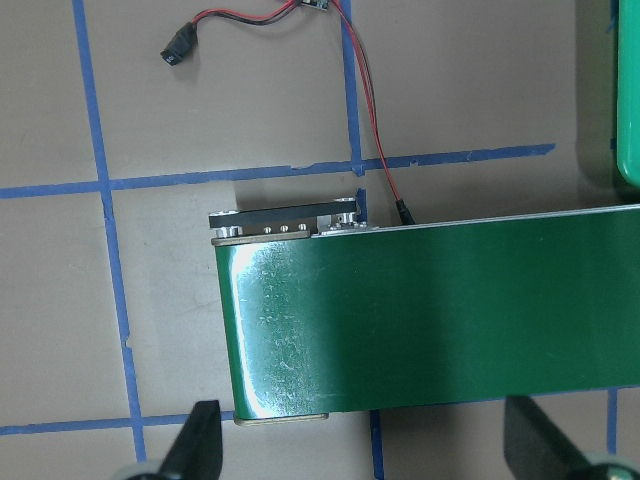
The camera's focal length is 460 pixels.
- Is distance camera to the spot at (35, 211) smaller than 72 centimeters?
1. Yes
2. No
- 1.
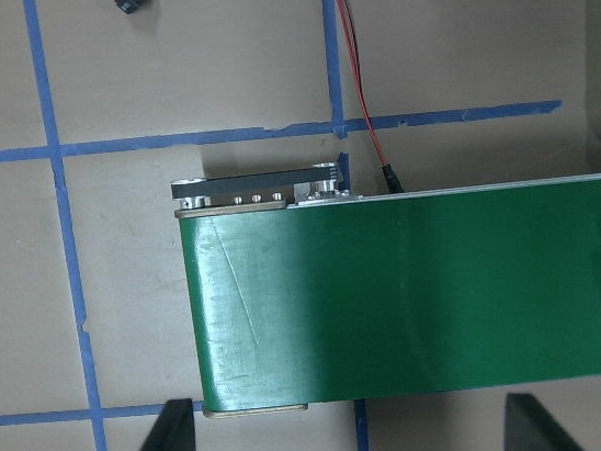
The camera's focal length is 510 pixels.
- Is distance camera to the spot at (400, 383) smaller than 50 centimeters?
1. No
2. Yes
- 2.
